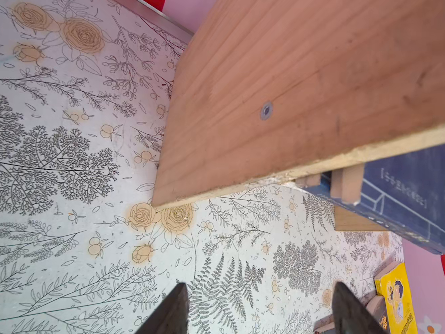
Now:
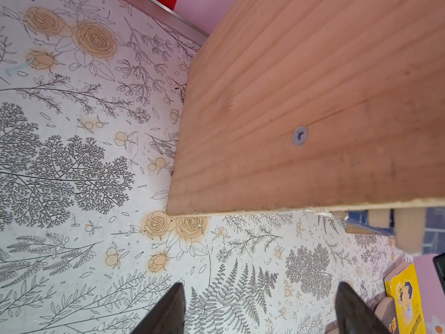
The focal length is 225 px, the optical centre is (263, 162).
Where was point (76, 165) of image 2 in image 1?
[61, 155]
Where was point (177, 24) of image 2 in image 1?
[164, 24]
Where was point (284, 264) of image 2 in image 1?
[272, 260]
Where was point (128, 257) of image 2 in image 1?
[112, 247]
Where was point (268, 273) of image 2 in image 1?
[256, 268]
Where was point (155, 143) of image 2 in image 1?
[141, 137]
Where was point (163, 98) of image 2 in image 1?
[150, 93]
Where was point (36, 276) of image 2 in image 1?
[16, 263]
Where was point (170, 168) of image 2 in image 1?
[156, 161]
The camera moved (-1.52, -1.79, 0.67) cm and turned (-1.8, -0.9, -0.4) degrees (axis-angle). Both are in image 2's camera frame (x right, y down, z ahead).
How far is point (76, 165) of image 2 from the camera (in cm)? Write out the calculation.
In image 1: (61, 155)
Lens distortion: small
Corrected for the turn = (61, 155) rotated by (1.8, 0.9, 0.4) degrees = (67, 147)
Disparity in y = 147 − 165 = -18 px
Pixels from centre = 147 − 162 = -15 px
Depth = (focal length × move down − pixels from centre × move ahead) ÷ disparity = (225 × (-1.79) − (-15) × 0.67) ÷ (-18) = (-402.75 − (-10.05)) ÷ (-18) = -392.7 ÷ (-18) = 21.8 cm
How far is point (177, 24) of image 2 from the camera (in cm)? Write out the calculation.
In image 1: (164, 24)
Lens distortion: small, but non-square pixels can throw off triangulation
Depth by eye ≈ 31.8 cm
